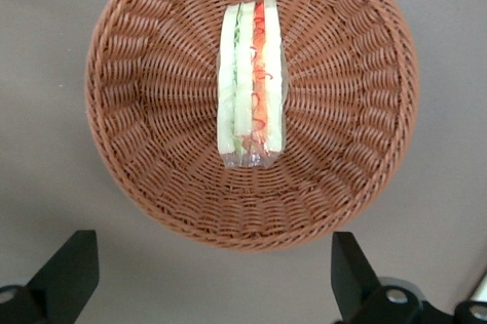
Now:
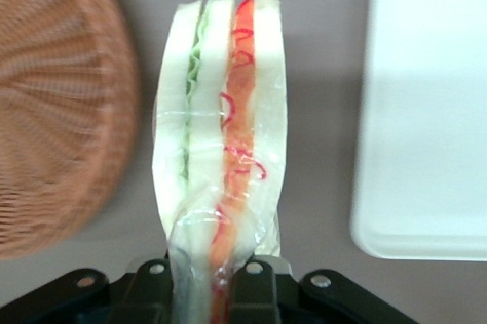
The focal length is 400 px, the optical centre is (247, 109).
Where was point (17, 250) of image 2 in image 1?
[236, 247]
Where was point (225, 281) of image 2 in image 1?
moved
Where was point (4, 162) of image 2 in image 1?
[233, 167]
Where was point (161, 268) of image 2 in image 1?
on the gripper
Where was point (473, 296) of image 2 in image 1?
out of view
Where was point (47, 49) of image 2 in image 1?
[322, 102]
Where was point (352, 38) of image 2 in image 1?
out of view
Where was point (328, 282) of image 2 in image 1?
on the gripper
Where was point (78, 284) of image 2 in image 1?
on the gripper
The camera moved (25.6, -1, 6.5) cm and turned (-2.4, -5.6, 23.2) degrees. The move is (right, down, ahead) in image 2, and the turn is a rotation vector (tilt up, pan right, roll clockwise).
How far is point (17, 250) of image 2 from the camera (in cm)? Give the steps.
In image 1: (236, 247)
Lens distortion: small
With the camera's turn undone = (236, 247) rotated by (2.4, 5.6, -23.2) degrees = (326, 215)
Shift in x = 326 - 17 = 309 px
Pixels from centre = 326 - 247 = 79 px
Depth = (focal length * move right - pixels from centre * move ahead) / shift = (400 * 25.6 - 79 * 6.5) / 309 = (10240 - 513.5) / 309 = 9726.5 / 309 = 31.5 cm
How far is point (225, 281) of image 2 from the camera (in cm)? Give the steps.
In image 1: it moved, so can't triangulate
Estimated depth: about 11.5 cm
